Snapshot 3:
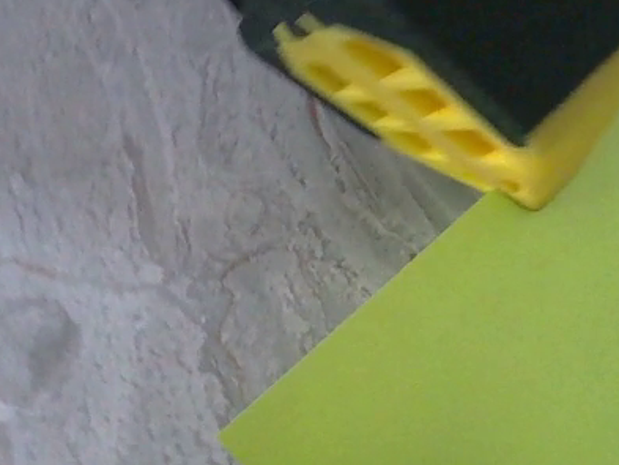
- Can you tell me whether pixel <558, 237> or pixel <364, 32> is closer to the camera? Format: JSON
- {"estimate": "pixel <364, 32>"}
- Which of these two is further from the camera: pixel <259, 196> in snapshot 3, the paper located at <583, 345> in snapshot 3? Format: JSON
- {"estimate": "pixel <259, 196> in snapshot 3"}
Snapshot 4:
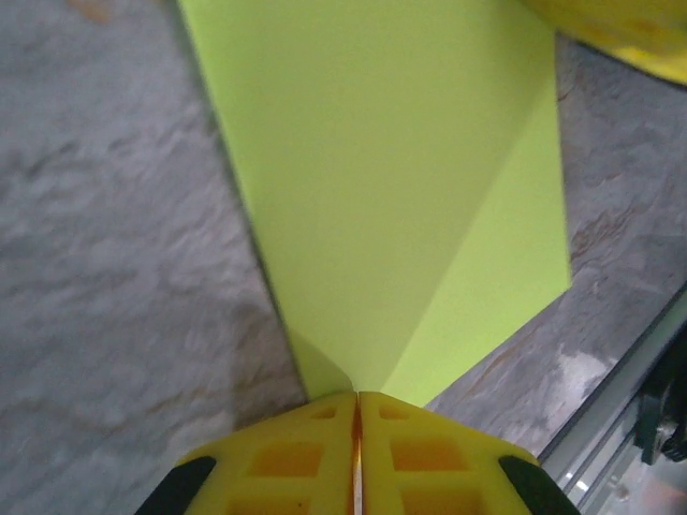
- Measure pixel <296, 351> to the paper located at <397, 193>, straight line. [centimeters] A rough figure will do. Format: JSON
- {"estimate_cm": 4}
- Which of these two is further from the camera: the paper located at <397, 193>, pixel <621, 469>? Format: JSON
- {"estimate": "pixel <621, 469>"}
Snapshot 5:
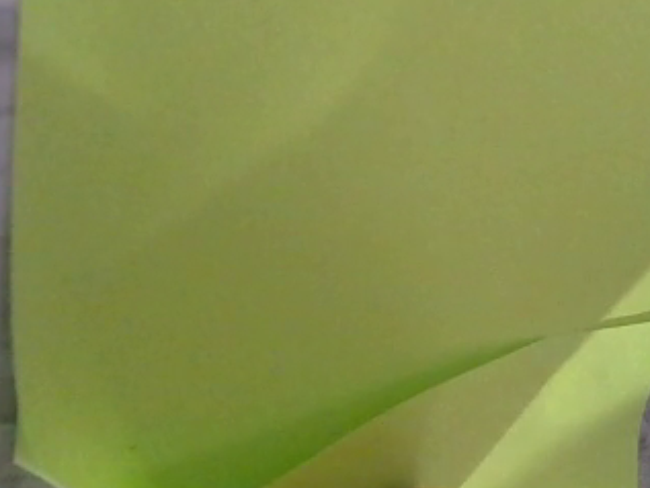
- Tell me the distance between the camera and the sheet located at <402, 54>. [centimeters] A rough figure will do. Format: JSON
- {"estimate_cm": 7}
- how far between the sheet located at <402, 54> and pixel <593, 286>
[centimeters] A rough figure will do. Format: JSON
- {"estimate_cm": 5}
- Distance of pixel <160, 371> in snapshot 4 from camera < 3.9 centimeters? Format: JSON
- {"estimate": false}
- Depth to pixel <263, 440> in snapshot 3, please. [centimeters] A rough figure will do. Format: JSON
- {"estimate_cm": 11}
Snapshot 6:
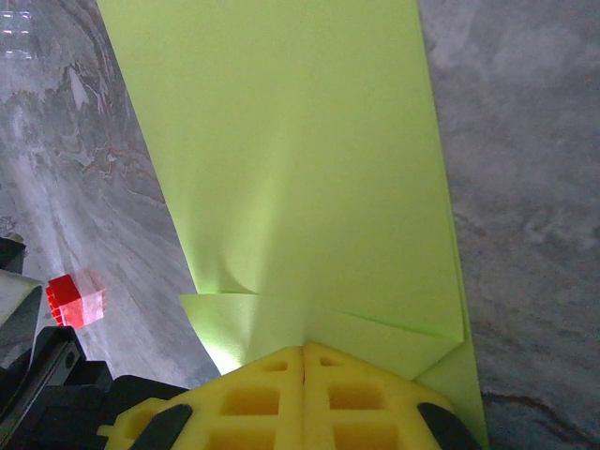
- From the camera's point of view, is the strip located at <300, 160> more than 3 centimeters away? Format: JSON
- {"estimate": true}
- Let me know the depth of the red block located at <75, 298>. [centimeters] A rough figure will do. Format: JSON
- {"estimate_cm": 36}
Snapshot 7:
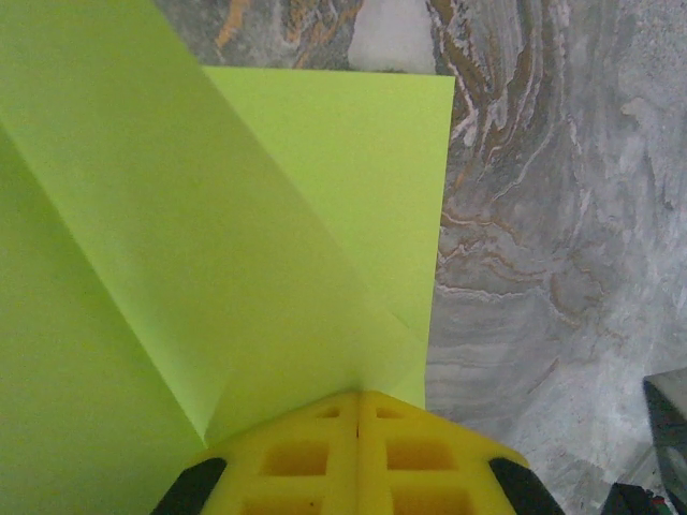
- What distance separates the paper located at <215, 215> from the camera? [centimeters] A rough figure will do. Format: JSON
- {"estimate_cm": 6}
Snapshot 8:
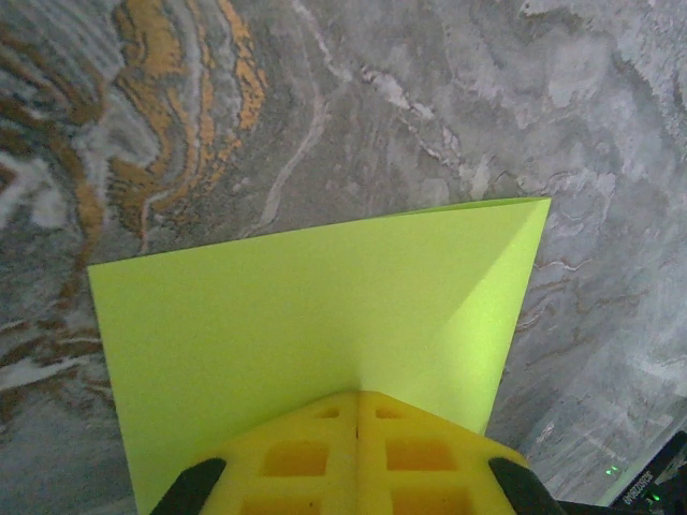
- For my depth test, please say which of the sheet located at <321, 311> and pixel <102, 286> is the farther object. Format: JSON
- {"estimate": "sheet located at <321, 311>"}
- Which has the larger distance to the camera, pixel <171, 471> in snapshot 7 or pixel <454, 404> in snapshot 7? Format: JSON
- {"estimate": "pixel <454, 404> in snapshot 7"}
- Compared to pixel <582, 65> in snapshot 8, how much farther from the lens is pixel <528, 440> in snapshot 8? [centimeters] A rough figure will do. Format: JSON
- {"estimate_cm": 7}
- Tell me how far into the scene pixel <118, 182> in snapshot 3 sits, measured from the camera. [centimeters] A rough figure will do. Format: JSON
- {"estimate_cm": 19}
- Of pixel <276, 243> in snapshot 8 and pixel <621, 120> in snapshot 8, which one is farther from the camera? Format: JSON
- {"estimate": "pixel <621, 120> in snapshot 8"}
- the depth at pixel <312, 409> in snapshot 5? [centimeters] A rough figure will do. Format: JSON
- {"estimate_cm": 8}
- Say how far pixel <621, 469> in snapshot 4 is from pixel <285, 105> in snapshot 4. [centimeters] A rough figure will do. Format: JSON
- {"estimate_cm": 30}
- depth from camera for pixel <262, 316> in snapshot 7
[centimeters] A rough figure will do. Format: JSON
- {"estimate_cm": 7}
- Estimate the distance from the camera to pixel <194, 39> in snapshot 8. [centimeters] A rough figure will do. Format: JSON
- {"estimate_cm": 5}
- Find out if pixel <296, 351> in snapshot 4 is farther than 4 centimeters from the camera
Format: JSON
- {"estimate": true}
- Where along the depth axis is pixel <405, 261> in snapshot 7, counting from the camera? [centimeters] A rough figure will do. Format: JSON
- {"estimate_cm": 9}
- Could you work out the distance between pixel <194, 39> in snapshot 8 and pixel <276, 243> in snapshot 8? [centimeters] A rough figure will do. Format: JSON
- {"estimate_cm": 3}
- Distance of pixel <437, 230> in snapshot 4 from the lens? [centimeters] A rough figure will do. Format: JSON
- {"estimate_cm": 10}
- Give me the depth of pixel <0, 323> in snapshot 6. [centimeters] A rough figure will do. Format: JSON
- {"estimate_cm": 8}
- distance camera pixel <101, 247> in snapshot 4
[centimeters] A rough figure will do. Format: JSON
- {"estimate_cm": 6}
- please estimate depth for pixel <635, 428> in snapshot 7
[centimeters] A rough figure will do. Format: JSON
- {"estimate_cm": 37}
